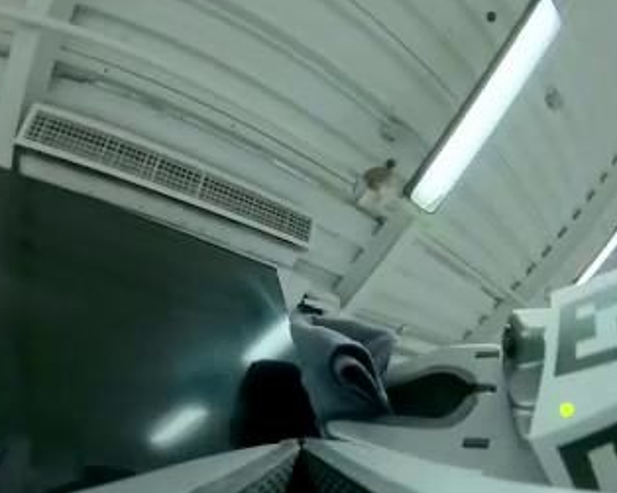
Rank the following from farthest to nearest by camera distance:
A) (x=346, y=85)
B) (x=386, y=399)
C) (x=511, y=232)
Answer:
1. (x=511, y=232)
2. (x=346, y=85)
3. (x=386, y=399)

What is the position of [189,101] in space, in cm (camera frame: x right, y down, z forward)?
(-49.7, -63.8, 119.0)

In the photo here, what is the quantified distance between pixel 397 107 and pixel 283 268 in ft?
3.29

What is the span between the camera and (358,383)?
15.1 cm

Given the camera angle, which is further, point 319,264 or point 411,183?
point 319,264

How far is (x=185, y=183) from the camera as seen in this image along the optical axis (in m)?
1.11

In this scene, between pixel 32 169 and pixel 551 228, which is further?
pixel 551 228

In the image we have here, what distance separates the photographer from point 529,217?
2175mm

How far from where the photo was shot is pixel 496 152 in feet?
5.76

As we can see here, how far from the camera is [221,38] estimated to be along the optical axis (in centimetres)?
110.3

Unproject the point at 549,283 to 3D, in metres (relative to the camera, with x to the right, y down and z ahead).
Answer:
(2.402, 0.287, 2.514)

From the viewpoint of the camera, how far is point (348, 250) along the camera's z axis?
1.85m

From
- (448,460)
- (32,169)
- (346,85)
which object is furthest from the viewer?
(346,85)

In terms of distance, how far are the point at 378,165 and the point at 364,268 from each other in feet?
1.97

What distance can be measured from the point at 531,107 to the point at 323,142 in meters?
1.44

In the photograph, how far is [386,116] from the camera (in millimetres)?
1475

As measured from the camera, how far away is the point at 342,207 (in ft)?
5.51

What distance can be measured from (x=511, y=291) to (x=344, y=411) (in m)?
3.28

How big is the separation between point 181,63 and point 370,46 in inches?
32.50

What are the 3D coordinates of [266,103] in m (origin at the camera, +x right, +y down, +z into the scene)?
(-0.182, -0.648, 1.292)

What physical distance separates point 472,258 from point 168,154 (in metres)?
2.19

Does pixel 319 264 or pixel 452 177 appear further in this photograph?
pixel 319 264

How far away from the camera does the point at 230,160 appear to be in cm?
136.9
